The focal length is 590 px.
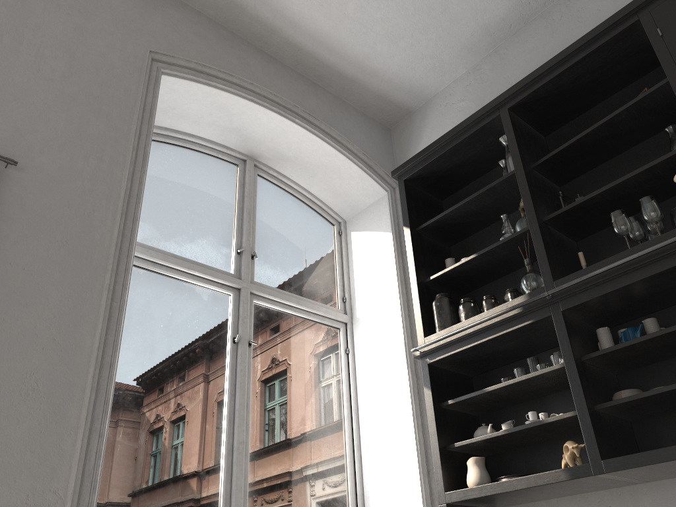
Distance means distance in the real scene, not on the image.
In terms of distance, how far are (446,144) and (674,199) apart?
1.29 meters

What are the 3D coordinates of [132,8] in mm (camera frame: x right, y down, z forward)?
(-1171, -1422, 3334)

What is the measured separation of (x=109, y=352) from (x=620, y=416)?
2.19 metres

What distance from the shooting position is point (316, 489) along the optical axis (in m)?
3.42

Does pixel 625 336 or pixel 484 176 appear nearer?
pixel 625 336

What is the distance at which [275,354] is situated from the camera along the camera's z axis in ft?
11.9

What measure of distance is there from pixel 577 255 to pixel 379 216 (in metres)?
1.59

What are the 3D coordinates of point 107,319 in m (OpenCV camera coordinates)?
(-0.96, 0.25, 2.44)

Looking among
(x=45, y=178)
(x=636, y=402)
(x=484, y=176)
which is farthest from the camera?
(x=484, y=176)

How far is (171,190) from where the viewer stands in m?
3.63

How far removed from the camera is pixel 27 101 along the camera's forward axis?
2.64 m

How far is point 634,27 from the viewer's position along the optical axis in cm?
284

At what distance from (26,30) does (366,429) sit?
2.89m

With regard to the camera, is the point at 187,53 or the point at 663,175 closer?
the point at 663,175

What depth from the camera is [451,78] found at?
4.32m

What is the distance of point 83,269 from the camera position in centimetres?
248

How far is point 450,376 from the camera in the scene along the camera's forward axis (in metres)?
3.23

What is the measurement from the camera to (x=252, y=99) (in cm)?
371

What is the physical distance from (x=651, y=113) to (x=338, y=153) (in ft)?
6.53

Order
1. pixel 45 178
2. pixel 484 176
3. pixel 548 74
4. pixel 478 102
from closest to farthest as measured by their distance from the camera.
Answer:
pixel 45 178 < pixel 548 74 < pixel 484 176 < pixel 478 102

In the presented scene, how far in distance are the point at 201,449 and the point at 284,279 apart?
1294 millimetres

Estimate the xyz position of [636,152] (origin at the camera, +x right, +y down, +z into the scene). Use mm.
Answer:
(1533, -543, 3004)
